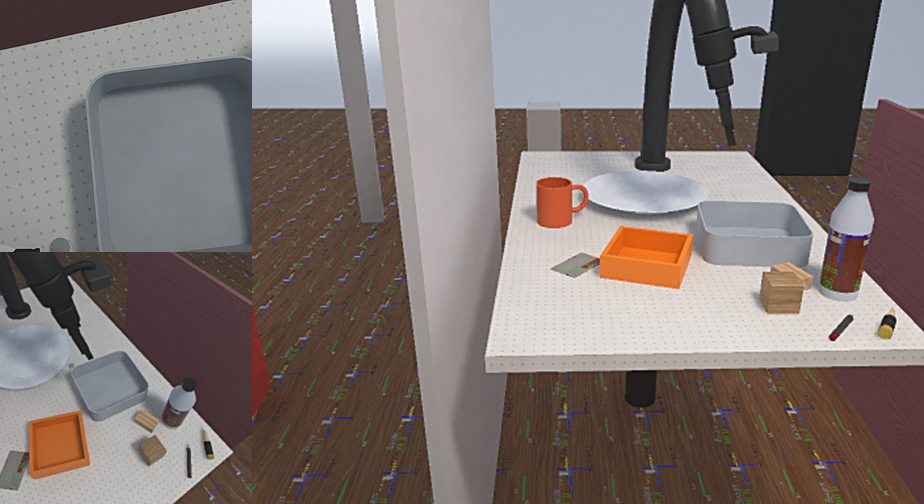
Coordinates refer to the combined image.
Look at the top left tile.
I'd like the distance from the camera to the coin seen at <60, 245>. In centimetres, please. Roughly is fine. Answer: 33
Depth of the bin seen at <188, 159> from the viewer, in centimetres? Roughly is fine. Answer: 33
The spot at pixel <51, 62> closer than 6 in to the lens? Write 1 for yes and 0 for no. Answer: 0
